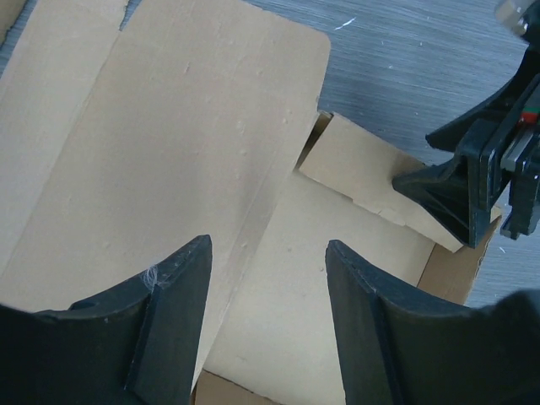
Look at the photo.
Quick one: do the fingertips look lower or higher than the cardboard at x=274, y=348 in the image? higher
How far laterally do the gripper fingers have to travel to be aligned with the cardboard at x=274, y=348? 0.6 cm right
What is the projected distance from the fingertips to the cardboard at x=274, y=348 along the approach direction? 1.3 cm
